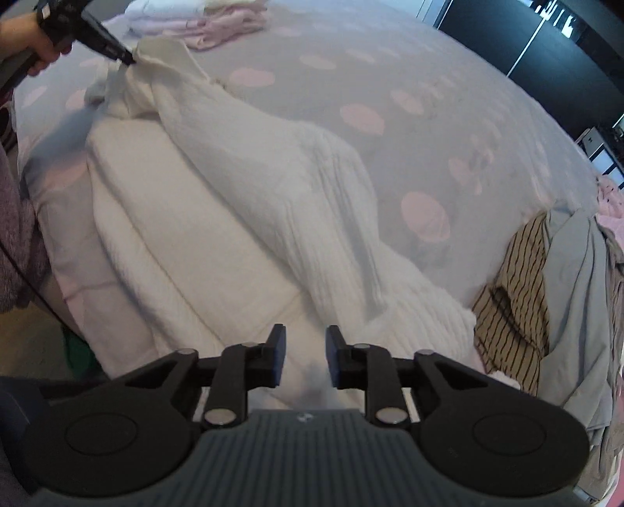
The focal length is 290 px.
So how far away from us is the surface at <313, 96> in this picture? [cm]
39 cm

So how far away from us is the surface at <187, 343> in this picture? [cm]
20 cm

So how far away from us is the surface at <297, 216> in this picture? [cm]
24 cm

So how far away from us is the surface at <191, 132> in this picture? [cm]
28 cm

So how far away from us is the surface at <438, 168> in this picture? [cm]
38 cm

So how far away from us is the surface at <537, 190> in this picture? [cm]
46 cm

